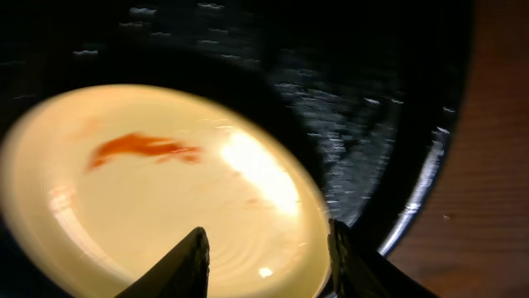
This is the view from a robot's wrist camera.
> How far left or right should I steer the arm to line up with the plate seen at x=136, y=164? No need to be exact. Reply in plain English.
Lining my fingers up with the plate seen at x=136, y=164 takes a sideways move of 0.07 metres left.
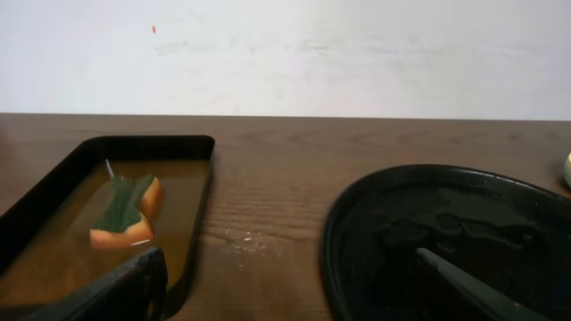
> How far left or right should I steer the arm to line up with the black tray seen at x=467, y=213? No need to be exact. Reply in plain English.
Lining my fingers up with the black tray seen at x=467, y=213 takes a sideways move of 0.23 metres right.
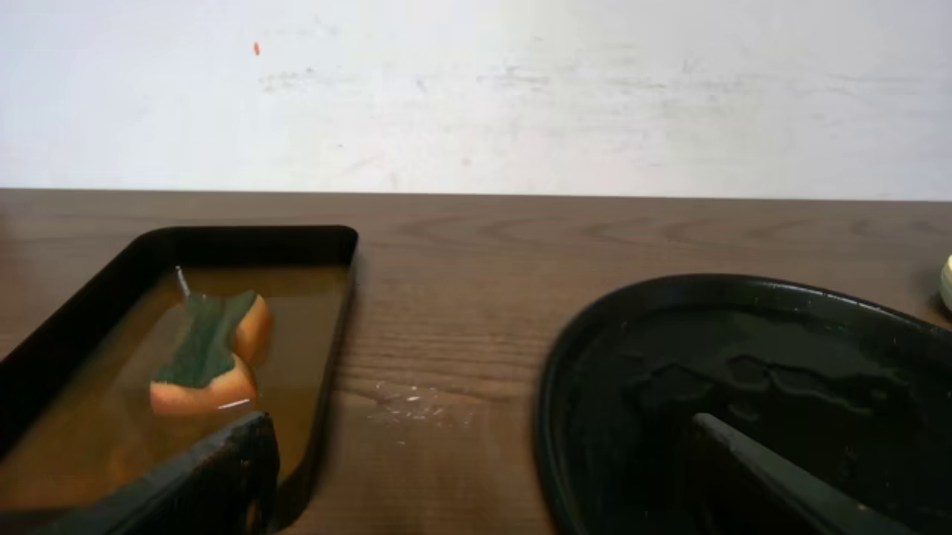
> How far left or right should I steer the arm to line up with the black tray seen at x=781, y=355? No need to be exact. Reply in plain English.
Lining my fingers up with the black tray seen at x=781, y=355 takes a sideways move of 0.23 metres right.
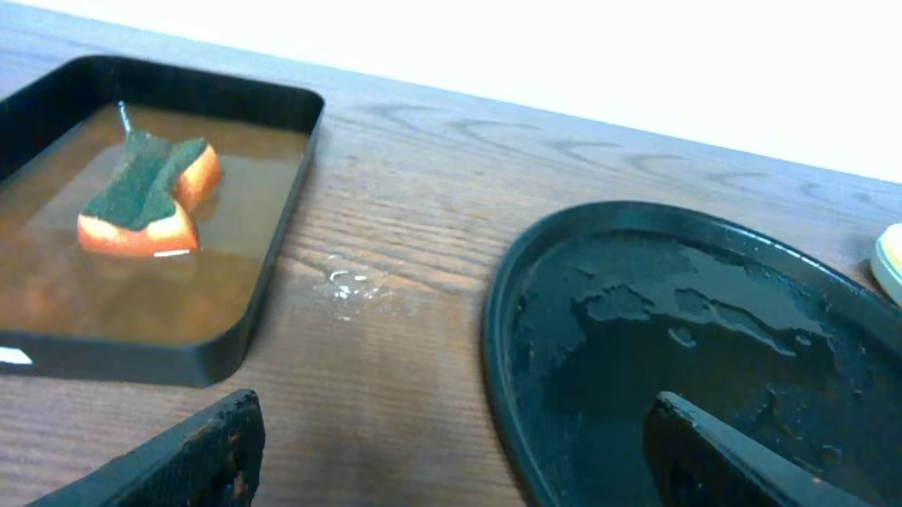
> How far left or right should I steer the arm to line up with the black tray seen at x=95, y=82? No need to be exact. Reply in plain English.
Lining my fingers up with the black tray seen at x=95, y=82 takes a sideways move of 0.28 metres left.
